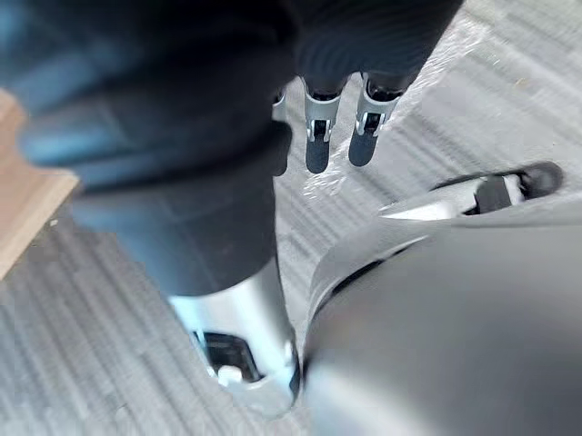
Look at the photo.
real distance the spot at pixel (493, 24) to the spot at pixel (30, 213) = 125.9cm
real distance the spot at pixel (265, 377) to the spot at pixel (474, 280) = 6.1cm
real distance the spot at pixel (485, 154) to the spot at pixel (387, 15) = 56.4cm
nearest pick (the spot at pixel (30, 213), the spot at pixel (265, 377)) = the spot at pixel (265, 377)
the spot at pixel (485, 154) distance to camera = 50.3cm
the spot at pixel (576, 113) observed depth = 46.2cm
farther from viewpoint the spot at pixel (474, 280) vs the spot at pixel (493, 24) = the spot at pixel (493, 24)
